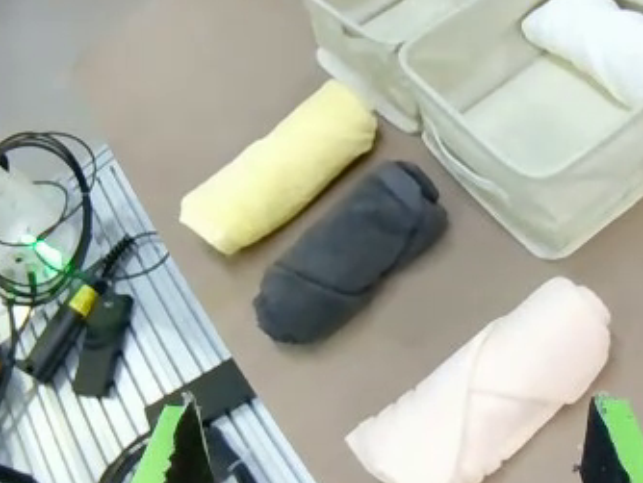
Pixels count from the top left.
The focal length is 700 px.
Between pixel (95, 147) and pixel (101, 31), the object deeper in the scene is pixel (101, 31).
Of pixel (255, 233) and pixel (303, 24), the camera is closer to pixel (255, 233).
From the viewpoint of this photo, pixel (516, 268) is 636 mm away.
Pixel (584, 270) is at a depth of 610 mm.
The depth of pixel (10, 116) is 2751 mm.
